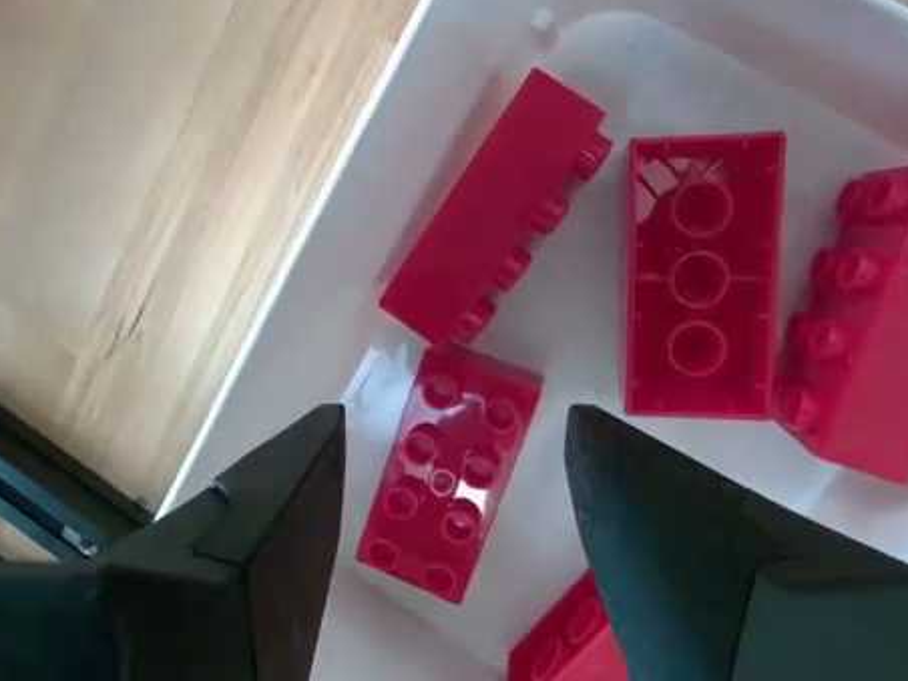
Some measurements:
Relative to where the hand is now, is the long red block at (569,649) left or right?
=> right
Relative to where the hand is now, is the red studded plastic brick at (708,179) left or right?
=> right
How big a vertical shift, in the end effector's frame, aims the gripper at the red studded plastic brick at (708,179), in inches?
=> up by 1.4 inches
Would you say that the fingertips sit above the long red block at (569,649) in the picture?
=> yes
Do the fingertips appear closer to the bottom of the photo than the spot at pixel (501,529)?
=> no
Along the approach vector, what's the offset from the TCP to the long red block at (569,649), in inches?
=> about 1.2 inches
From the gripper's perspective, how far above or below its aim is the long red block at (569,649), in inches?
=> down by 3.1 inches
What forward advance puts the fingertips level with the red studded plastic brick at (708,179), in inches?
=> about 1.9 inches
